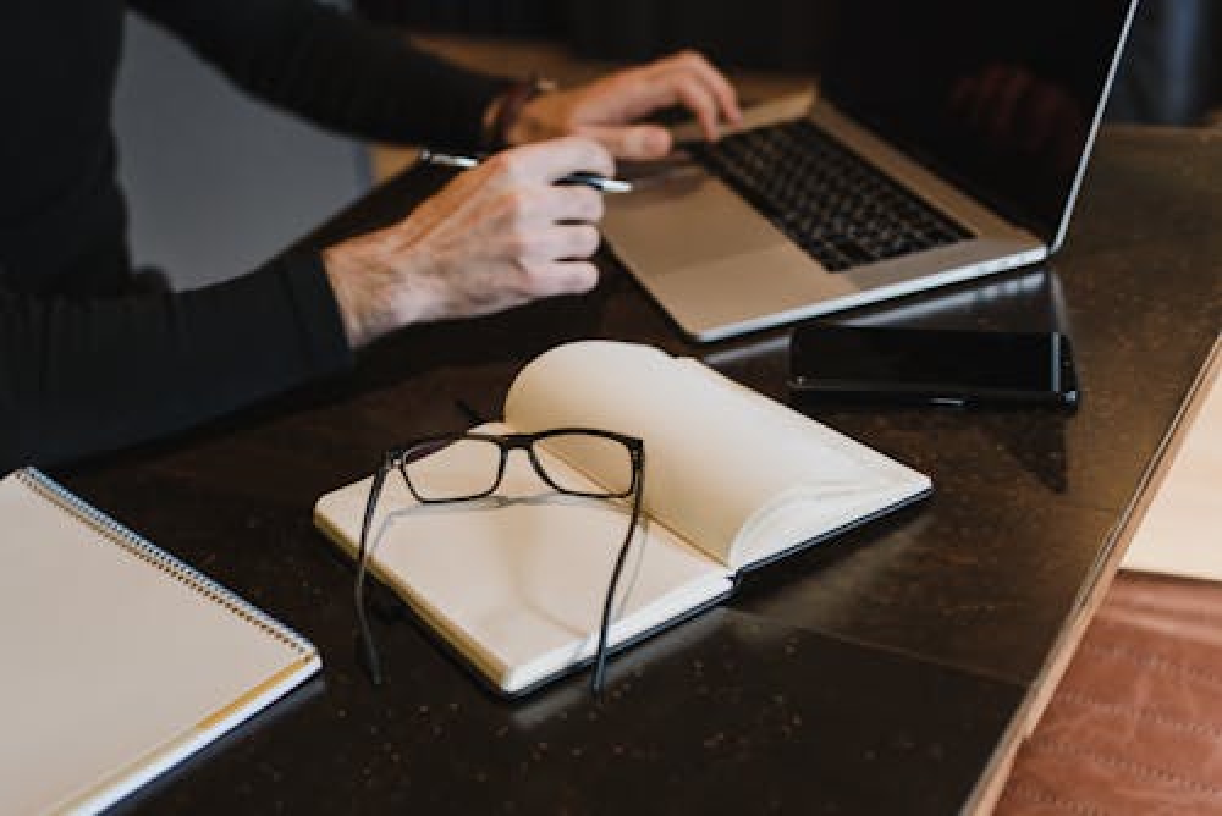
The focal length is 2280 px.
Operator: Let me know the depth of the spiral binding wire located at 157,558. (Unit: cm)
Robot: about 108.5cm
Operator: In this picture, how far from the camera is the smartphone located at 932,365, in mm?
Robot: about 1203mm
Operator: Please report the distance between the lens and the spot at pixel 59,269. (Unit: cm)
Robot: about 167.1cm
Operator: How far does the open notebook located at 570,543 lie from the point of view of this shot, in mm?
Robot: about 1061mm
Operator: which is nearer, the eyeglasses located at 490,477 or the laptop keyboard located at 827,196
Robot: the eyeglasses
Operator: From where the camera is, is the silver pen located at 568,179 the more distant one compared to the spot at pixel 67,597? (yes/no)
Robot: yes
